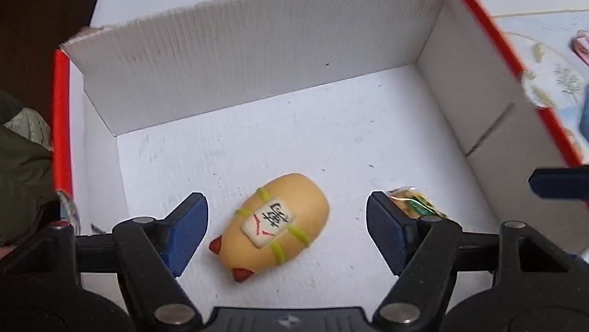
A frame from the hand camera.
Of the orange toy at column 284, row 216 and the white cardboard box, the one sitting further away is the white cardboard box.
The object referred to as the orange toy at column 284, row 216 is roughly 74 millimetres long.
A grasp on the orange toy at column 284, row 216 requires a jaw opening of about 45 millimetres.
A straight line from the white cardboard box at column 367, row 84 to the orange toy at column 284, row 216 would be 156 millimetres long.
